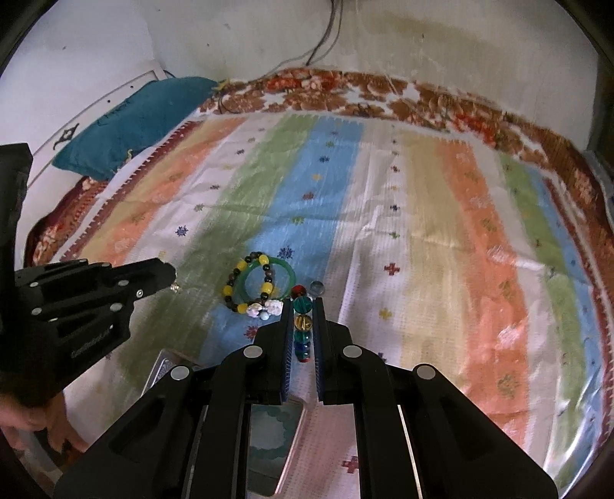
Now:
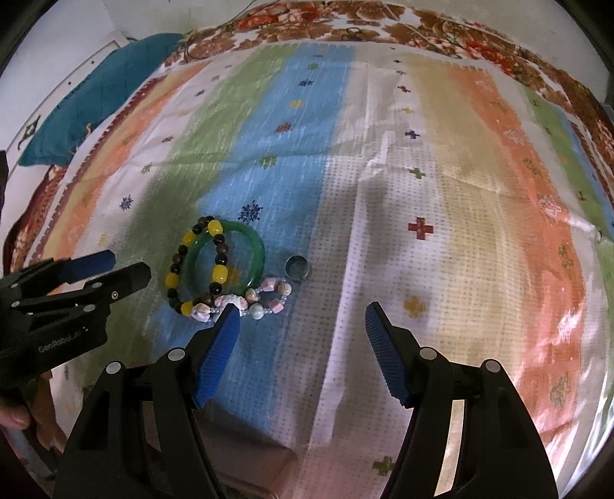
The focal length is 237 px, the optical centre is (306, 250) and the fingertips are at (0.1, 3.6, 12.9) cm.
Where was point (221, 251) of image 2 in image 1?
[268, 274]
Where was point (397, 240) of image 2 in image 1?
[377, 275]
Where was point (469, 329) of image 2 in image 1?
[421, 330]
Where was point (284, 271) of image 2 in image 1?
[309, 289]
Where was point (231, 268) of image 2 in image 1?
[273, 286]
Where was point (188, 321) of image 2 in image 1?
[239, 317]
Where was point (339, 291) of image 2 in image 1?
[341, 302]
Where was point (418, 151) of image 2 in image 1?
[397, 219]
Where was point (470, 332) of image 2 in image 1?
[422, 332]
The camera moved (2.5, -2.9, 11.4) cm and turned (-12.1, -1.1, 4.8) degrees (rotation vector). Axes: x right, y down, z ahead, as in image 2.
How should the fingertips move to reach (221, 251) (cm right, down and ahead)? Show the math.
Same point in image 1: (268, 274)
Lens distortion: small
Without the rotation = (268, 274) rotated by (12.1, 1.1, -4.8) degrees = (273, 227)
Parallax in x = 273 - 221 = 52 px
Pixels from centre = 273 - 306 = -33 px
Depth = (focal length * move right - pixels from centre * move ahead) / parallax = (237 * 2.5 - (-33) * 11.4) / 52 = (592.5 - (-376.2)) / 52 = 968.7 / 52 = 18.6 cm
Right of the camera: about -7.0 cm
Down from the camera: about 0.1 cm
Offset = (right, down, depth) - fingertips = (-7.0, 0.1, 18.6) - (0.1, 3.6, 12.9) = (-7.1, -3.5, 5.7) cm
If I closed now, would that point be between the fingertips? no
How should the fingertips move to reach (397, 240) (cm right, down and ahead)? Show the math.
Same point in image 1: (377, 275)
Lens distortion: small
Without the rotation = (377, 275) rotated by (12.1, 1.1, -4.8) degrees = (382, 219)
Parallax in y = 219 - 240 = -21 px
Pixels from centre = 219 - 250 = -31 px
Depth = (focal length * move down - pixels from centre * move ahead) / parallax = (237 * (-2.9) - (-31) * 11.4) / (-21) = (-687.3 - (-353.4)) / (-21) = -333.9 / (-21) = 15.9 cm
Right of the camera: about 6.5 cm
Down from the camera: about -0.7 cm
Offset = (right, down, depth) - fingertips = (6.5, -0.7, 15.9) - (0.1, 3.6, 12.9) = (6.4, -4.3, 3.0) cm
If I closed now, would that point be between the fingertips? no
